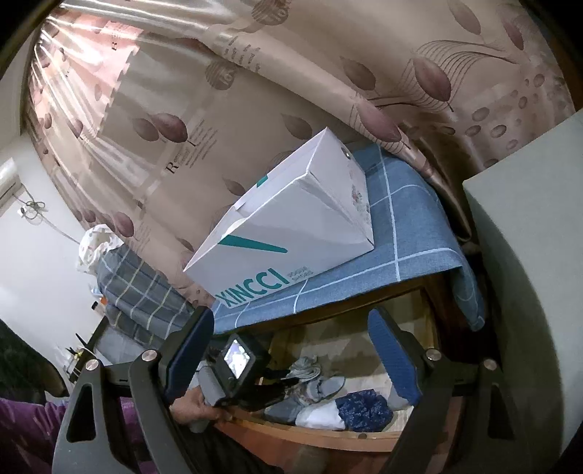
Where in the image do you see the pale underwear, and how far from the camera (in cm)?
(306, 366), 42.1 cm

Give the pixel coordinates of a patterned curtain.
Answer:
(255, 90)

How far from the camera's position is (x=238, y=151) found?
1.868 feet

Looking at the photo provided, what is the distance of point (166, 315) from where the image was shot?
0.98 metres

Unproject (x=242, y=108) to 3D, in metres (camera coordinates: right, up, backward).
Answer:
(-0.115, 0.338, -0.462)

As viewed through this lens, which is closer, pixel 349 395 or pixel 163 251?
pixel 349 395

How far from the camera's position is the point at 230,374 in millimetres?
298

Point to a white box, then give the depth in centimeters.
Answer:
(284,233), 24.5 centimeters

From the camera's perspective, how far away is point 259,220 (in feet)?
0.79

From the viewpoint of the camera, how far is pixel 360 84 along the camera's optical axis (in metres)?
0.35

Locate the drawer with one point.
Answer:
(310, 433)

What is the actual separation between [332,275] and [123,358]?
1247 mm

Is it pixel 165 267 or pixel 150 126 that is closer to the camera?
pixel 150 126

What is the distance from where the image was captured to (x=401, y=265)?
0.618ft

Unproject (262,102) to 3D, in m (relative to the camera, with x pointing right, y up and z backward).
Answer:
(-0.064, 0.339, -0.443)

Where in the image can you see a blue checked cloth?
[411,233]

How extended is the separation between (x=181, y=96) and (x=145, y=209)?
45.7cm

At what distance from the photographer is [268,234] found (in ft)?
0.82

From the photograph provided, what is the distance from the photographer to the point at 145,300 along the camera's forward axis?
97.9cm

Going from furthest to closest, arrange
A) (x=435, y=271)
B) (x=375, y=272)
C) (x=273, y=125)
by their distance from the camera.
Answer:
(x=273, y=125), (x=375, y=272), (x=435, y=271)

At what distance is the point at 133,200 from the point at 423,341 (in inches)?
38.62

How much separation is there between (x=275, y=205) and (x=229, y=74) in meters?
0.40
